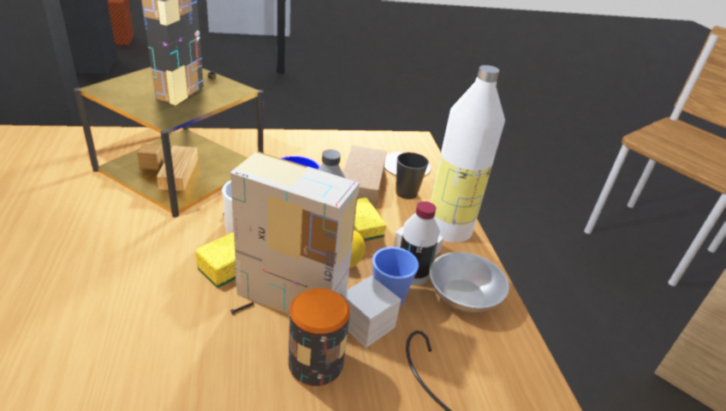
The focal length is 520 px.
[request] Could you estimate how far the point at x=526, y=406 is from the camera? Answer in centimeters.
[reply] 68.2cm.
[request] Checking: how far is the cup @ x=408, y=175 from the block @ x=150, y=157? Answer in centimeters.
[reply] Somewhere around 50.0cm.
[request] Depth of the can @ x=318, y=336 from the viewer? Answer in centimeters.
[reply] Estimated at 61.2cm.
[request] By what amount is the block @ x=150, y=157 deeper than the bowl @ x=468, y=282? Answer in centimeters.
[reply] 14.6cm, approximately.
